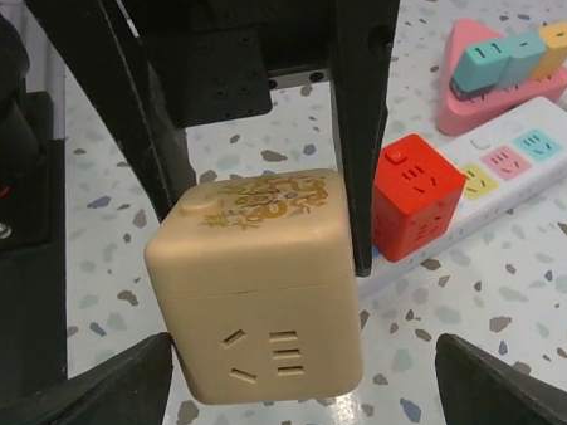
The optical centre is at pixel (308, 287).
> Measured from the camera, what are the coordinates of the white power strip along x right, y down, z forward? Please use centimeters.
(20.0, -12.6, 44.6)
